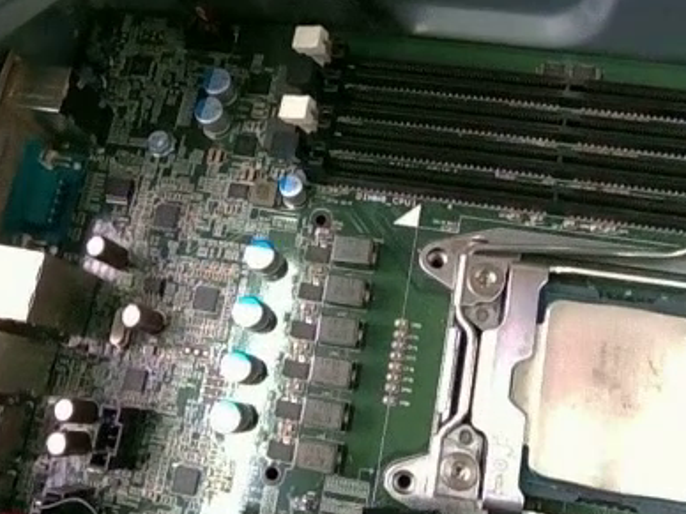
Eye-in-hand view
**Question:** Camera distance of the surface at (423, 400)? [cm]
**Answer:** Along the camera's viewing axis, the surface at (423, 400) is 17.4 centimetres out.

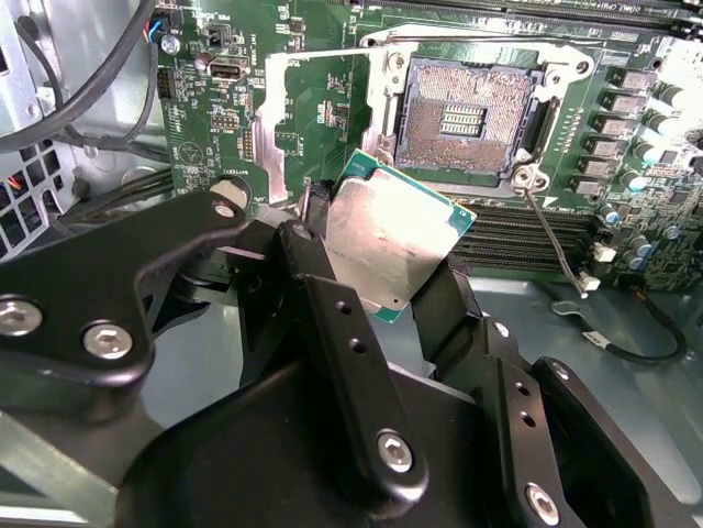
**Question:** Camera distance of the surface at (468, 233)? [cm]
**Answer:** Along the camera's viewing axis, the surface at (468, 233) is 24.0 centimetres out.

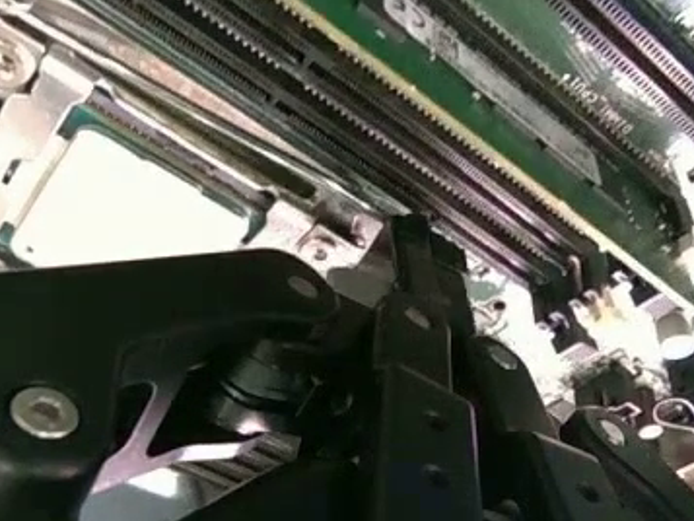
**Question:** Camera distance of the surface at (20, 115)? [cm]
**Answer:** Along the camera's viewing axis, the surface at (20, 115) is 14.3 centimetres out.

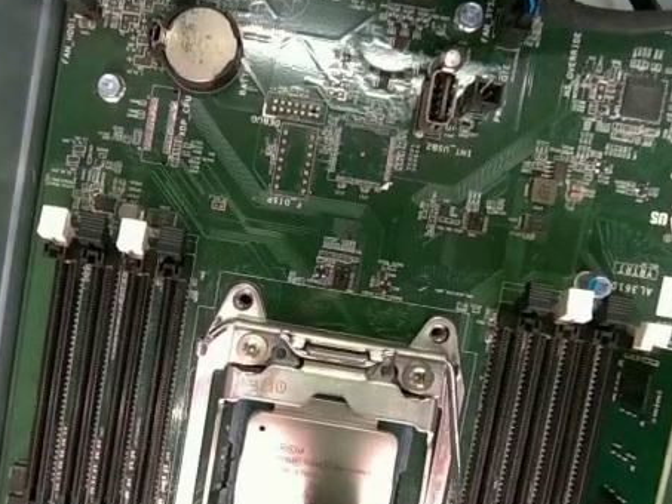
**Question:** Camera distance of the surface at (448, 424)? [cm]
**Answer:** Along the camera's viewing axis, the surface at (448, 424) is 16.5 centimetres out.

